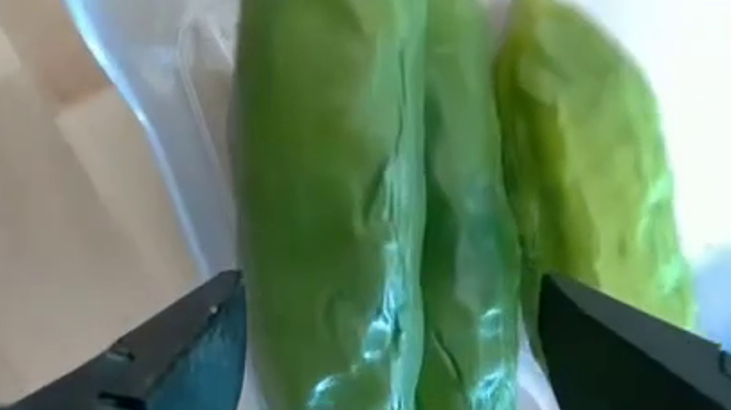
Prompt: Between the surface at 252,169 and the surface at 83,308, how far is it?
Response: 10 cm

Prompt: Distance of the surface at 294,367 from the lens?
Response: 12 cm

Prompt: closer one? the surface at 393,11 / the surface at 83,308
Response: the surface at 393,11

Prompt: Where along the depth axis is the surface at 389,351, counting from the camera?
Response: 12 cm

